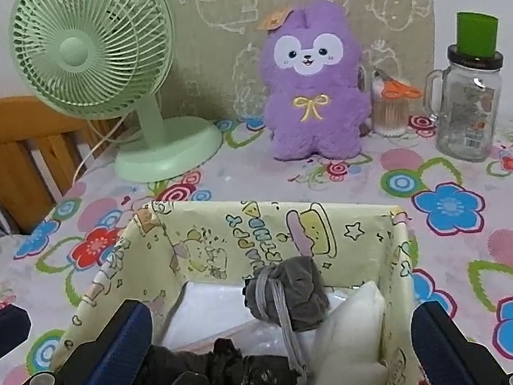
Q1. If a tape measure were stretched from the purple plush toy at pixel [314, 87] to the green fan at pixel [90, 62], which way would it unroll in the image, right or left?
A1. left

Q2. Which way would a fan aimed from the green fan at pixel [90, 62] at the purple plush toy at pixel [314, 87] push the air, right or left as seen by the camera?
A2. right

